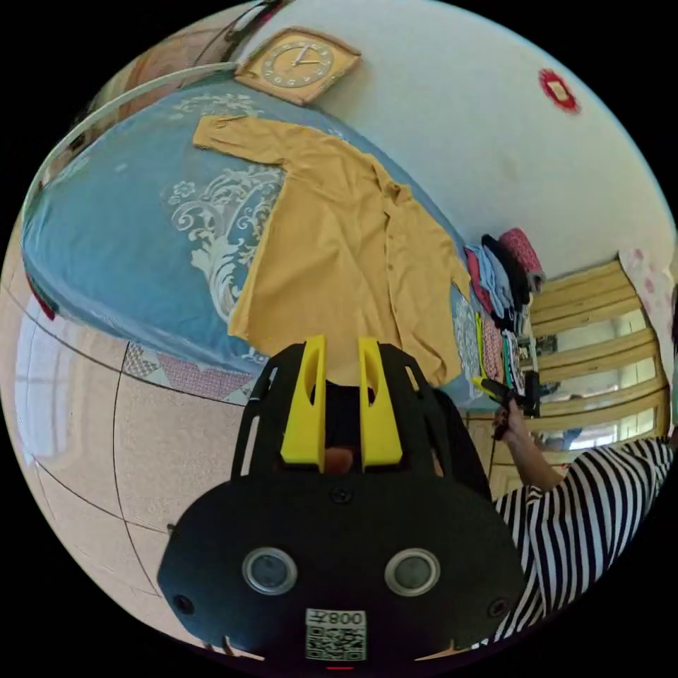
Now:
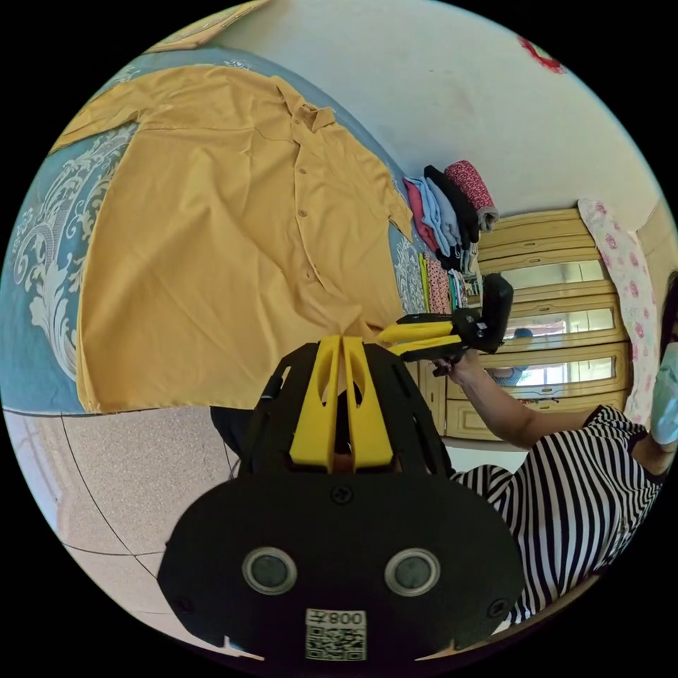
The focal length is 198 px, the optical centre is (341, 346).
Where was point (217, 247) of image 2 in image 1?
[341, 278]
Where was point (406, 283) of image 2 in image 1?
[462, 335]
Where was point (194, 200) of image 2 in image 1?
[328, 243]
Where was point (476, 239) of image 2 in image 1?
[527, 301]
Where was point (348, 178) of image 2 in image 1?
[421, 245]
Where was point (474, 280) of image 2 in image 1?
[529, 344]
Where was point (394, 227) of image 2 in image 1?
[455, 287]
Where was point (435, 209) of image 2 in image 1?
[490, 274]
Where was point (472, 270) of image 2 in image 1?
[525, 333]
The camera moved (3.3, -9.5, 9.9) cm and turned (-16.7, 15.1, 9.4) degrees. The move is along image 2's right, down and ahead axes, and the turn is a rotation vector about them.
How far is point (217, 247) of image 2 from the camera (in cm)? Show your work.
In image 1: (341, 278)
Lens distortion: too large to triangulate
Depth by eye ≈ 19.4 cm
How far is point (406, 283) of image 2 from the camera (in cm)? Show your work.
In image 1: (462, 335)
Lens distortion: too large to triangulate
Depth by eye ≈ 62.4 cm
